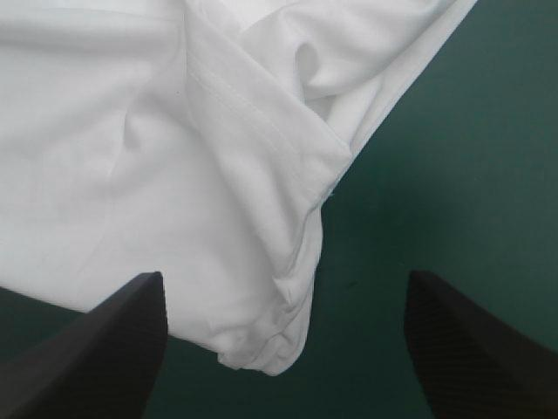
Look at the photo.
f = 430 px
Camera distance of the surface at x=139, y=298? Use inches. 4.0
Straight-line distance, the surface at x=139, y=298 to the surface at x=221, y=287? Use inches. 5.0
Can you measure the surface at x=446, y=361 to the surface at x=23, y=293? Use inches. 9.6
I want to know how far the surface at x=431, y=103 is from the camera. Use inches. 8.0
